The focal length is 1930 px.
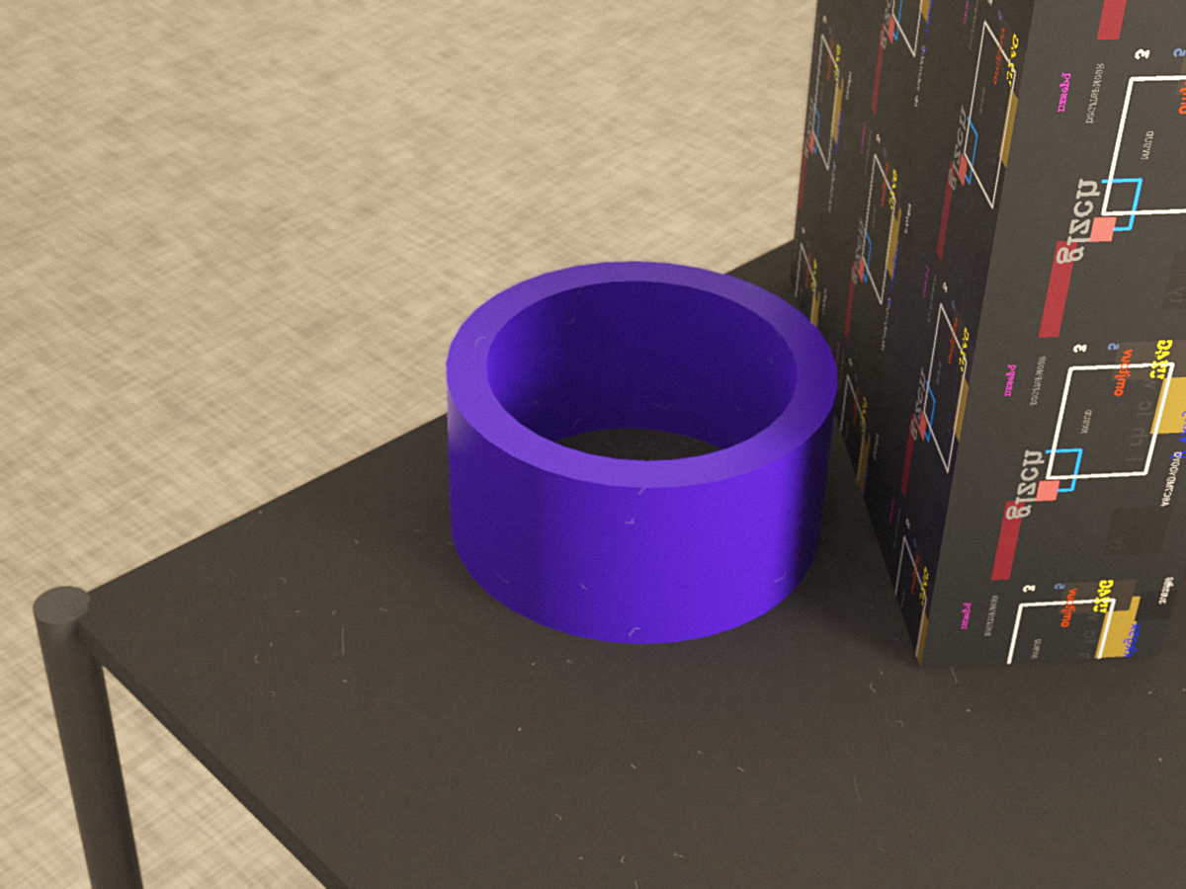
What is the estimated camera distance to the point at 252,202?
1233 mm

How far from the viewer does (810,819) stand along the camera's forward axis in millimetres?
420

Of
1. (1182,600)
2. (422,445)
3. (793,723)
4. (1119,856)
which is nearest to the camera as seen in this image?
(1119,856)

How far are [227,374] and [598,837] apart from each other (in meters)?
0.71

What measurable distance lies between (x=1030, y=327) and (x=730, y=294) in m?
0.11

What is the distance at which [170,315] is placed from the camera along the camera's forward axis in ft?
3.70

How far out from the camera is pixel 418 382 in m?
1.08

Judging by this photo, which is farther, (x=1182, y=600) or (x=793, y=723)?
(x=1182, y=600)

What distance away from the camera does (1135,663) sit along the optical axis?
1.514 feet

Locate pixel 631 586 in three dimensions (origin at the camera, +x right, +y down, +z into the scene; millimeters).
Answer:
(9, 33, 452)

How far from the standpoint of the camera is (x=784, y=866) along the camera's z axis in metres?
0.41

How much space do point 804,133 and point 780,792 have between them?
0.21 meters

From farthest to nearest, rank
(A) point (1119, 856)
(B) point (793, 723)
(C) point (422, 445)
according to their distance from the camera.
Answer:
1. (C) point (422, 445)
2. (B) point (793, 723)
3. (A) point (1119, 856)

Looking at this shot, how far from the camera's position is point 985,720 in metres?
0.45

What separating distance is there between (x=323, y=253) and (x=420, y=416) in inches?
7.09

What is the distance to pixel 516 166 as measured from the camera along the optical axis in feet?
4.19

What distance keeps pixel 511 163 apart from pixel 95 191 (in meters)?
0.27

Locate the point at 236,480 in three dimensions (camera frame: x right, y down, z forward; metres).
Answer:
(-0.186, 0.019, 1.008)

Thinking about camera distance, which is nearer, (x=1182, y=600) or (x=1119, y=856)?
(x=1119, y=856)

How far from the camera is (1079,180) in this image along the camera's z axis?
1.242 feet

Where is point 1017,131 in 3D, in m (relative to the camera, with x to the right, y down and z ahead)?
(0.081, -0.060, 0.371)

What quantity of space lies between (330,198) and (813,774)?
86.9cm

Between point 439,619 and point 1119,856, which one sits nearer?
point 1119,856
